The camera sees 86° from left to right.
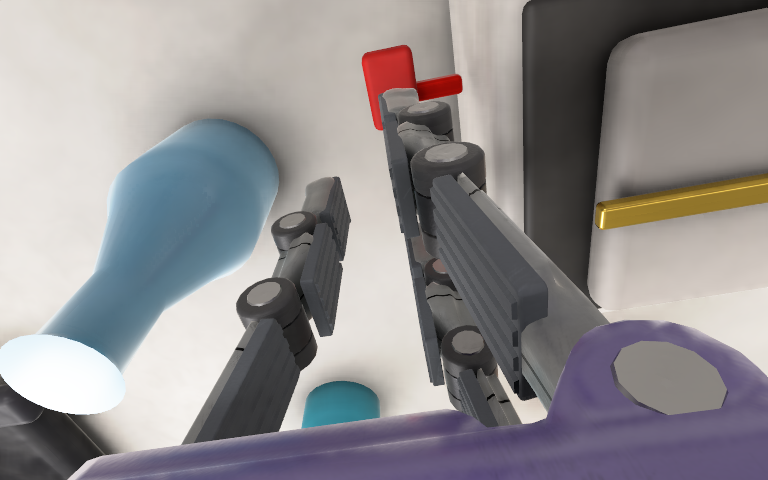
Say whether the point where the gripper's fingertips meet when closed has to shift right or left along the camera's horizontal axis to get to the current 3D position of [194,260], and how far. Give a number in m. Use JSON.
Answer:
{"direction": "left", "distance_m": 0.075}

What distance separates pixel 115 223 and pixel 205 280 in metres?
0.042

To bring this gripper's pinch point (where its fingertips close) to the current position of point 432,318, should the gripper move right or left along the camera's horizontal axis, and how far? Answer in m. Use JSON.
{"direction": "right", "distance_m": 0.019}

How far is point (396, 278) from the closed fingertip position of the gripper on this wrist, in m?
0.167

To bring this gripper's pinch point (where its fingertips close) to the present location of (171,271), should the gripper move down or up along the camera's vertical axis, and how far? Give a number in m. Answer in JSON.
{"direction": "down", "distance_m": 0.020}

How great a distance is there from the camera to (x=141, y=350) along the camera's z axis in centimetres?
34.2

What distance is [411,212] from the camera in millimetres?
94

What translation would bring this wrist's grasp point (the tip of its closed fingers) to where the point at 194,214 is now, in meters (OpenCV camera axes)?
(-0.077, -0.003, 0.032)

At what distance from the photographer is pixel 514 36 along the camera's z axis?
0.139m

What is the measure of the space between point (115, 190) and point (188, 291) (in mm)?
60

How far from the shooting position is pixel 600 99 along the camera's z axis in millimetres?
147

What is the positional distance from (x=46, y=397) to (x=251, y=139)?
158 mm

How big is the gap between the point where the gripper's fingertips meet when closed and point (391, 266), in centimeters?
16.0

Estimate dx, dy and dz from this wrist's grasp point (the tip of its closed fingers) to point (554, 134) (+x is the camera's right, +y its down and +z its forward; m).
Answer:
(0.068, -0.031, 0.007)

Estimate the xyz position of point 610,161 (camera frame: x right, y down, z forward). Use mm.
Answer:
(80, -28, 145)

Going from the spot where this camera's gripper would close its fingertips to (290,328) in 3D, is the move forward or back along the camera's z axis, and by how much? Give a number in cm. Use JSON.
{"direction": "back", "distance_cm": 4.7}

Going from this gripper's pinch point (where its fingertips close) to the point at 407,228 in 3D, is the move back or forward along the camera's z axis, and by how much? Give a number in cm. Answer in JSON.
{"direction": "back", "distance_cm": 5.1}

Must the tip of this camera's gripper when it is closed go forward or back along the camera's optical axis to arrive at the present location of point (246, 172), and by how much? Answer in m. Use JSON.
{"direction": "forward", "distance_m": 0.067}

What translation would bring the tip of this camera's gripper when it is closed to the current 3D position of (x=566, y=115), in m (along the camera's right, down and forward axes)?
(0.071, -0.037, 0.003)

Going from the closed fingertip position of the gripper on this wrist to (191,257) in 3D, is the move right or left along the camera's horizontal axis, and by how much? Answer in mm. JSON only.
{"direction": "left", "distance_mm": 76}
